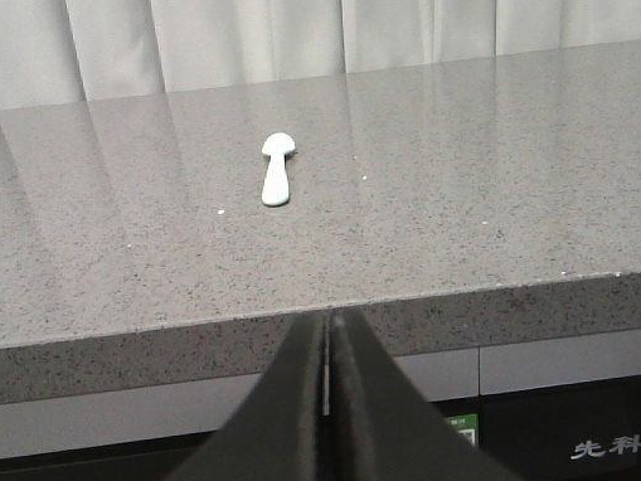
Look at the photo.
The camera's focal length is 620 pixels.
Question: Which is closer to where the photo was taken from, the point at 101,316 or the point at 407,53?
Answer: point at 101,316

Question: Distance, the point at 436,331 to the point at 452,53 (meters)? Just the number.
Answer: 0.663

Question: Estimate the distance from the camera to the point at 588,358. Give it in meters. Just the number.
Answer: 0.395

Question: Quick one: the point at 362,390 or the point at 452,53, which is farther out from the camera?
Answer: point at 452,53

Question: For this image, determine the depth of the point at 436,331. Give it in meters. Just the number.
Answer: 0.368

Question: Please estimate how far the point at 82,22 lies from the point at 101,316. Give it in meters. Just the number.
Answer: 0.653

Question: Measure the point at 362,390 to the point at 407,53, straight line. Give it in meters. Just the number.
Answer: 0.900

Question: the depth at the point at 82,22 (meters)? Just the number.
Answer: 0.878

